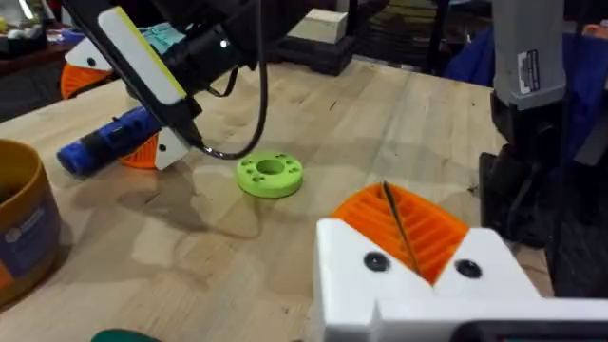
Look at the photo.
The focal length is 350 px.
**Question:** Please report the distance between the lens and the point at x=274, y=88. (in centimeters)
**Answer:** It's roughly 73.8 centimeters from the lens.

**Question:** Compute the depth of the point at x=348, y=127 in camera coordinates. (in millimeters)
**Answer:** Somewhere near 618 millimeters.

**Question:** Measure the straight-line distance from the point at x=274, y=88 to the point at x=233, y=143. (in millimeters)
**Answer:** Roughly 244 millimeters in a straight line.

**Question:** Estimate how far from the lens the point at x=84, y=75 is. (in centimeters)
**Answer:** Looks like 42.4 centimeters.

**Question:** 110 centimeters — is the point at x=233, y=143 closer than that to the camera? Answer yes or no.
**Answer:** yes

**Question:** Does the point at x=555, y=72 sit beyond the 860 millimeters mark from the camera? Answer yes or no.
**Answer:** no

